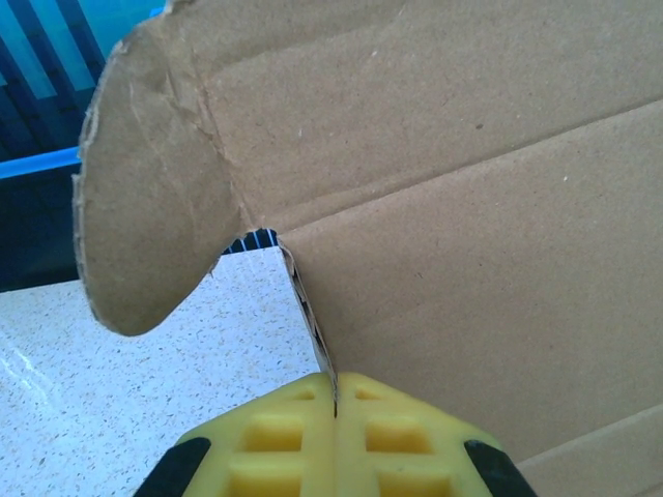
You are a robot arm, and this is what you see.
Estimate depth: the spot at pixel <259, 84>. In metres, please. ~0.08 m
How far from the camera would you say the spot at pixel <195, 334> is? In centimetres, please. ~38 cm
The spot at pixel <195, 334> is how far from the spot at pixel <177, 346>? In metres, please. ~0.02 m
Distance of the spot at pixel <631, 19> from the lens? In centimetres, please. ~9 cm
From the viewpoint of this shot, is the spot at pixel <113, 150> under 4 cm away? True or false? False
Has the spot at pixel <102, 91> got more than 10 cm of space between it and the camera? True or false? False
